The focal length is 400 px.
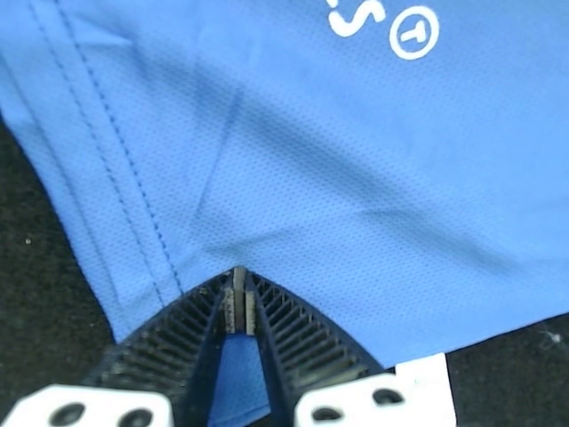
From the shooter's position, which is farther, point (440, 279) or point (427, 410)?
point (440, 279)

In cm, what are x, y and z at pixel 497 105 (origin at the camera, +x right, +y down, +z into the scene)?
(7.6, -3.5, 13.8)

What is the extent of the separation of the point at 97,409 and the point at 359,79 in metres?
0.116

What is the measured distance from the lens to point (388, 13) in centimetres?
13.3

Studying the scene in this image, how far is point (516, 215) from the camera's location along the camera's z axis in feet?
0.451

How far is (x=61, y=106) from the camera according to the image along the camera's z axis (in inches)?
4.82

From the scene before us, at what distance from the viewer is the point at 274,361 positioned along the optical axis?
0.089 m

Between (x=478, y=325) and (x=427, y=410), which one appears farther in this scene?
(x=478, y=325)

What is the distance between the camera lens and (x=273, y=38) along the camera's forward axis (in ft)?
0.423

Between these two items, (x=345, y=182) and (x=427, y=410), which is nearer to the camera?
(x=427, y=410)

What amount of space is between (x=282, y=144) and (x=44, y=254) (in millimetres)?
92

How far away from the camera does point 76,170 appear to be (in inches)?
4.86

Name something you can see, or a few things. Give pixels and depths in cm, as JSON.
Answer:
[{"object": "blue shirt", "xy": [293, 159], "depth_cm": 13.0}]

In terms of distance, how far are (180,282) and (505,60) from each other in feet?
0.429

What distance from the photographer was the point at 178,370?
0.085 metres

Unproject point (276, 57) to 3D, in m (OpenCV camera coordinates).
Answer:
(0.000, -0.048, 0.128)

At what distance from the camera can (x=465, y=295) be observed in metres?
0.137
